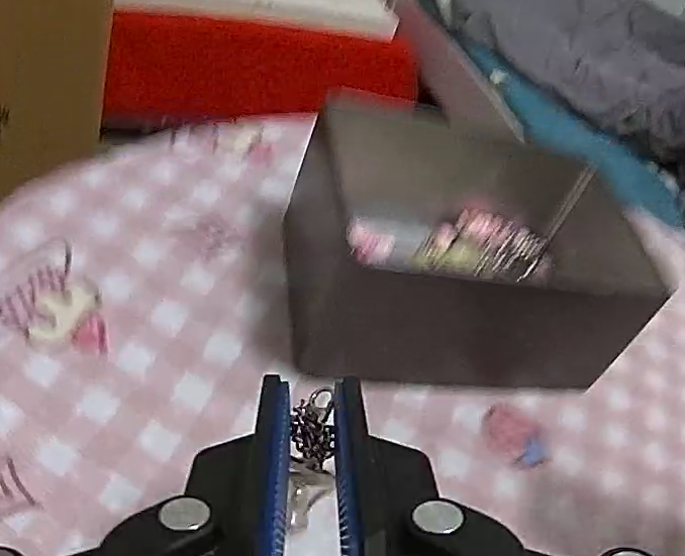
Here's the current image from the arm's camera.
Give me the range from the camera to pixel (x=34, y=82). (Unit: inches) 32.9 inches
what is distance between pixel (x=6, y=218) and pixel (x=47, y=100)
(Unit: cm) 74.7 centimeters
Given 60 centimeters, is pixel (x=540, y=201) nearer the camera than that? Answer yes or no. yes
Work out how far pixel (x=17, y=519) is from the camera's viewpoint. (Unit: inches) 6.3 inches
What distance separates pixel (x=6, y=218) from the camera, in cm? 23.9 centimeters
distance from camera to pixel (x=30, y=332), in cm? 20.7 centimeters
